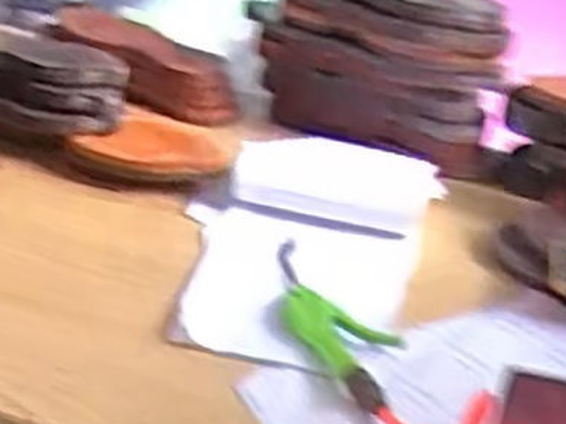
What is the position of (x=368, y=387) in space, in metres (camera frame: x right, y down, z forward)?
(0.070, 0.143, 0.828)

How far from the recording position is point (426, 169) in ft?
3.65

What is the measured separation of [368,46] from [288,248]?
28.0cm

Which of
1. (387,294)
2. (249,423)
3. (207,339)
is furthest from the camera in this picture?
(387,294)

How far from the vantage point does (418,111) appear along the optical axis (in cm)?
119.5

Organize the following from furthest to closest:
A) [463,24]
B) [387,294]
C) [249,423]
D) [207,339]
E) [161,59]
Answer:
1. [161,59]
2. [463,24]
3. [387,294]
4. [207,339]
5. [249,423]

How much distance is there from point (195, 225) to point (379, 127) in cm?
33.9

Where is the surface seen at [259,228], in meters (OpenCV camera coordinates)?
(-0.025, 0.017, 1.061)

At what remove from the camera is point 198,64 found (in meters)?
1.26

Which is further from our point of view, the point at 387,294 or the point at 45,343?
the point at 387,294

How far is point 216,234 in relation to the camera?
41.43 inches

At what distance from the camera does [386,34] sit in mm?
1135

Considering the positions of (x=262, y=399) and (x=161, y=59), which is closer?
(x=262, y=399)

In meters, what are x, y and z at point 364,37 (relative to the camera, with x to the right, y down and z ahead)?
(0.093, -0.199, 1.159)

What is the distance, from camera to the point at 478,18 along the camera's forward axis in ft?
3.60

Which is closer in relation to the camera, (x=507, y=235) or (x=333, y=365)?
(x=333, y=365)

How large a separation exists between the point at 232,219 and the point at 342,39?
0.26m

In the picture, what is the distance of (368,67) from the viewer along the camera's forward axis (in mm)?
1177

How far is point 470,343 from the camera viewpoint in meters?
0.92

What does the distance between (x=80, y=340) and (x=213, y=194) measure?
266mm

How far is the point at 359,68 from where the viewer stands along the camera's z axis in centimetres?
118.5

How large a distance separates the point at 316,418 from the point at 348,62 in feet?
1.64

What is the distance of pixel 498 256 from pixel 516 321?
0.292 ft
